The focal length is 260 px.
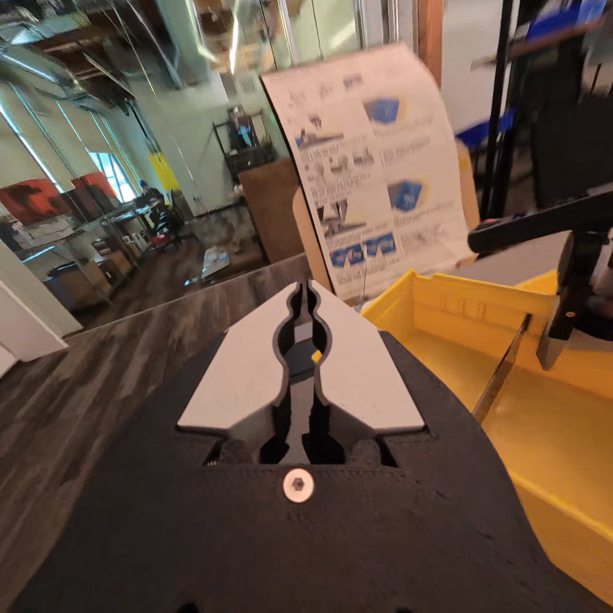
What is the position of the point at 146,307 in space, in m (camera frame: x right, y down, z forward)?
(-1.794, 0.013, 2.881)

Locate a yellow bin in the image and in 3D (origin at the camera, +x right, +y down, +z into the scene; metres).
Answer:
(464,298), at (0.216, -0.011, 0.351)

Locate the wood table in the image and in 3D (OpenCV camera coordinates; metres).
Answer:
(132, 365), at (-1.368, 0.462, 2.027)

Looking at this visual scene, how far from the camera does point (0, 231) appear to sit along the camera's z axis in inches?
94.66

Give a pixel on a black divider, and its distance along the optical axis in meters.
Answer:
[503, 372], 0.297 meters

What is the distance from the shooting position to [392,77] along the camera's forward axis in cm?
45.6

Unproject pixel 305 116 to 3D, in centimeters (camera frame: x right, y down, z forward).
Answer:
(-0.1, -32.3, 43.7)

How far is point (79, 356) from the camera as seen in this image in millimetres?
2352

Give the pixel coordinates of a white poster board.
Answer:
(371, 172)

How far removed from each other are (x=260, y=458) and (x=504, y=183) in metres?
2.876

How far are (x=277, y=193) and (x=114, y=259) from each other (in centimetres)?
263.5

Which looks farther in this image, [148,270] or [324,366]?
[148,270]

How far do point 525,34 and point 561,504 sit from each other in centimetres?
283.4

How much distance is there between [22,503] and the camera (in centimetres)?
129.0

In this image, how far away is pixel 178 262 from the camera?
396.9 cm

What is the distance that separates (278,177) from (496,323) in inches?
102.23

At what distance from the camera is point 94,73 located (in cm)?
433.9

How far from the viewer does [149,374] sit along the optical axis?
1.881 metres

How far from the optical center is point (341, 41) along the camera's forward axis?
3506 millimetres

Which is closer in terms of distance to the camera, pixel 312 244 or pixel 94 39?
pixel 312 244

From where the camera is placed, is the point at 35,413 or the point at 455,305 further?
the point at 35,413
